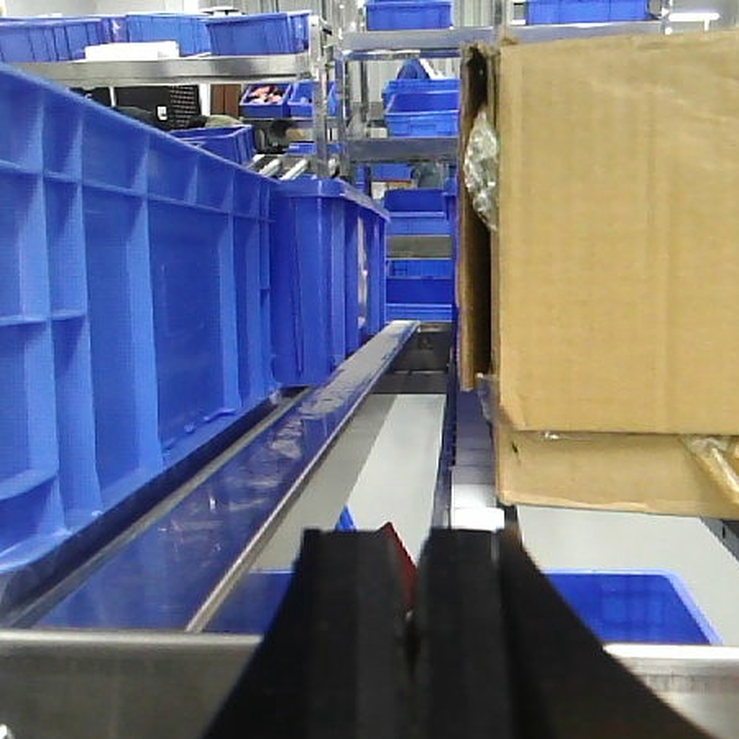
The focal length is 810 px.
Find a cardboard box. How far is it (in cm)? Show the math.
Position in the image: (687, 230)
Opposite edges: (695, 33), (695, 514)
Apparent size = 514 - 33 = 481 px
Physical size: about 19.1 cm
Depth = focal length * physical size / apparent size = 810 * 19.1 / 481 = 32.2 cm
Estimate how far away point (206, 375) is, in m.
0.475
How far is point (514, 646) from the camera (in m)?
0.087
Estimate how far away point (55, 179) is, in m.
0.282
